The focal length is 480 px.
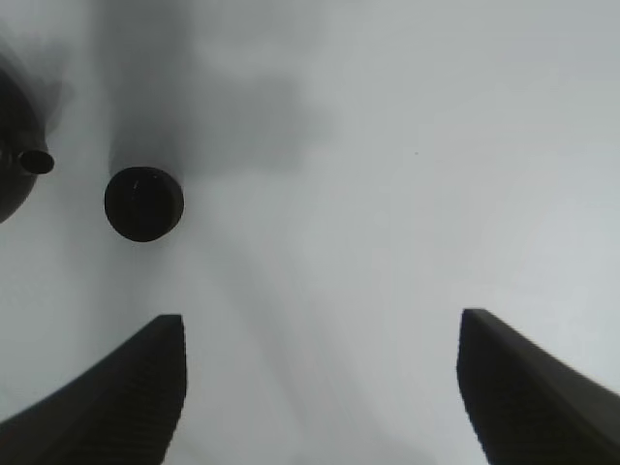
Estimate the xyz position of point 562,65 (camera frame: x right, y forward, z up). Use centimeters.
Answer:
(15.4, 30.0, 9.2)

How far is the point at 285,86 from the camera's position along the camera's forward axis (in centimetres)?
32.7

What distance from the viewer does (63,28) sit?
341mm

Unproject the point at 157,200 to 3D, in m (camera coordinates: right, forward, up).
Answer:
(-0.106, 0.337, 0.011)

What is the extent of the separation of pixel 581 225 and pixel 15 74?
40.4cm

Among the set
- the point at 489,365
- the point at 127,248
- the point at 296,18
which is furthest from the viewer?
the point at 127,248

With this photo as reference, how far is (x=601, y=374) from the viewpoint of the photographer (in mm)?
335

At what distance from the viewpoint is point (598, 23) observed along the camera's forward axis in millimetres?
292

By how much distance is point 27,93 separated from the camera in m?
0.354

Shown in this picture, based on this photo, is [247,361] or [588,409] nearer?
[588,409]

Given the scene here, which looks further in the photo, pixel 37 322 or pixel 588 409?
pixel 37 322

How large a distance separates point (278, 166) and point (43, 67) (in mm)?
183

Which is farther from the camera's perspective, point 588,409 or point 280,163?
point 280,163

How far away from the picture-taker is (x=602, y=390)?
0.078 m

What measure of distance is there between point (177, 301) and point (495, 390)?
30.6cm

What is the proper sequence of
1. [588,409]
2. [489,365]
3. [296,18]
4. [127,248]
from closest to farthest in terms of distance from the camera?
[588,409]
[489,365]
[296,18]
[127,248]

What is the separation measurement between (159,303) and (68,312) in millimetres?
76

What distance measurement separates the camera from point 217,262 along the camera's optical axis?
36.0 centimetres

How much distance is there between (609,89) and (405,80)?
123 mm

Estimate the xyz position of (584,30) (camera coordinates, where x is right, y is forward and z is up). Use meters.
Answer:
(0.165, 0.294, 0.111)

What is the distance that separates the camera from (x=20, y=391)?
0.402 meters

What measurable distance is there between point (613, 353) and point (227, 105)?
313 mm

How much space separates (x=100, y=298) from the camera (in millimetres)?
379
